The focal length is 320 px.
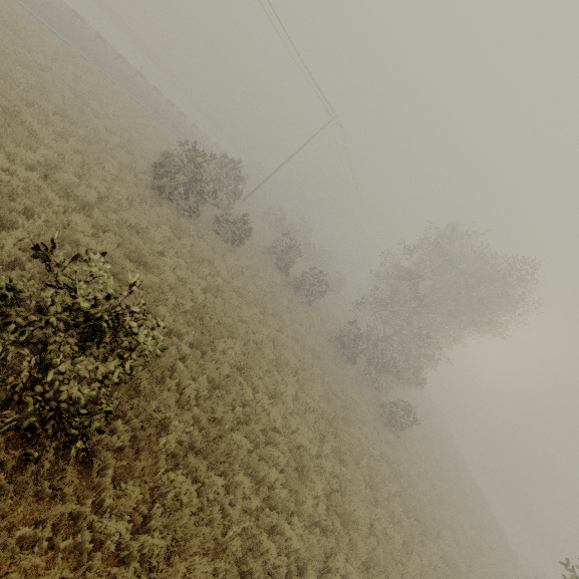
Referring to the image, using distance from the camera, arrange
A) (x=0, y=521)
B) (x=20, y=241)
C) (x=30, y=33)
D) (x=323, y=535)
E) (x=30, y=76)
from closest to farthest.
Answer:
(x=0, y=521) < (x=20, y=241) < (x=323, y=535) < (x=30, y=76) < (x=30, y=33)

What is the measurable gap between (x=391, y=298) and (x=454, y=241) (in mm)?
6311

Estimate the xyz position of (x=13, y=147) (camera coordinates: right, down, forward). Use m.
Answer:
(-7.51, -3.86, 8.57)

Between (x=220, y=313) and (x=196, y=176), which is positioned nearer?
(x=220, y=313)

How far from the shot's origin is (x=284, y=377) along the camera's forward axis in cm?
1359

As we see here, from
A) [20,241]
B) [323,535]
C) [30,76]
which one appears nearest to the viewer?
[20,241]

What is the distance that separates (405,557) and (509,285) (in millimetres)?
18346

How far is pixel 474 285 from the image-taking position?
2216cm

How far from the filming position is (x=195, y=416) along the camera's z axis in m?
7.95

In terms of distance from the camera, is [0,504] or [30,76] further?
[30,76]

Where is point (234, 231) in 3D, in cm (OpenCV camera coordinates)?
(-346, -358, 1993)

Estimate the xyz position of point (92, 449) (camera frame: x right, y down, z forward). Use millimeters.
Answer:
(-3399, 2756, 5305)

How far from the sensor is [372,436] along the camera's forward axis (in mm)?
18003

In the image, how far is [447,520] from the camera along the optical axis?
1803 cm

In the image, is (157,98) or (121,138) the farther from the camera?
(157,98)

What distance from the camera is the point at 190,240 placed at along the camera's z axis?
15.2 metres

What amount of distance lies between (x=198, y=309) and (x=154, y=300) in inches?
91.6

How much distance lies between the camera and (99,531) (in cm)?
456

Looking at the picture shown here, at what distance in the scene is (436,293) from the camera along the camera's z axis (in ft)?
80.5

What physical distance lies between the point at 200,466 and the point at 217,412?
70.8 inches

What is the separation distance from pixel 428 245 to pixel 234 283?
1762 cm

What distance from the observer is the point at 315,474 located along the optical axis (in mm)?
10478
